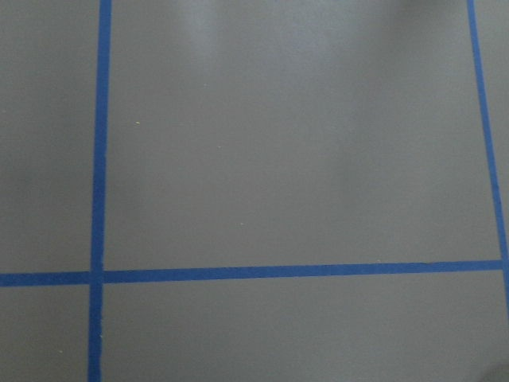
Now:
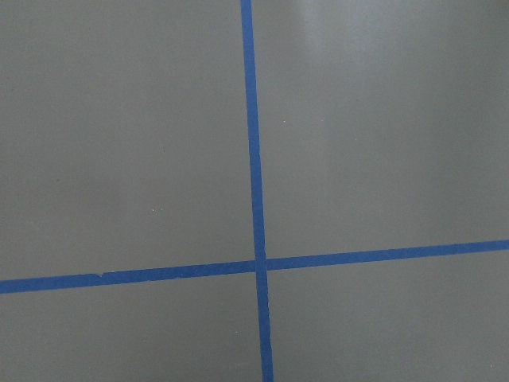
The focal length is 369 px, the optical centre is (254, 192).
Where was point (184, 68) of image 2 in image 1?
[29, 60]
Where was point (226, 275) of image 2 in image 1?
[52, 286]
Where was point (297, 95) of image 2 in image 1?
[156, 96]
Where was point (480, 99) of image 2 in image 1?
[364, 112]
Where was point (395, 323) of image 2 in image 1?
[250, 349]
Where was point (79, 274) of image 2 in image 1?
out of view
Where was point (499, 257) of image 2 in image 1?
[376, 281]
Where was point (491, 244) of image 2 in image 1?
[367, 267]
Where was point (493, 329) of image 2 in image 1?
[366, 360]
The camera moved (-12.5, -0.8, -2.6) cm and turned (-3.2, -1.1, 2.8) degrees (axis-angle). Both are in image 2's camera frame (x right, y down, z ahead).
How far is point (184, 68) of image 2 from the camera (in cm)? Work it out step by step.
Same point in image 1: (29, 60)
Lens distortion: small
Corrected for the turn = (29, 60) rotated by (3.2, 1.1, -2.8) degrees = (27, 49)
Disparity in x = 27 - 184 = -157 px
Pixels from centre = 27 - 254 = -227 px
Depth = (focal length * move right - pixels from centre * move ahead) / disparity = (369 * (-12.5) - (-227) * (-2.6)) / (-157) = (-4612.5 - 590.2) / (-157) = -5202.7 / (-157) = 33.1 cm
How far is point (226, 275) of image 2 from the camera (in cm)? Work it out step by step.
Same point in image 1: (52, 286)
Lens distortion: small
Corrected for the turn = (52, 286) rotated by (3.2, 1.1, -2.8) degrees = (68, 273)
Disparity in x = 68 - 226 = -158 px
Pixels from centre = 68 - 254 = -186 px
Depth = (focal length * move right - pixels from centre * move ahead) / disparity = (369 * (-12.5) - (-186) * (-2.6)) / (-158) = (-4612.5 - 483.6) / (-158) = -5096.1 / (-158) = 32.3 cm
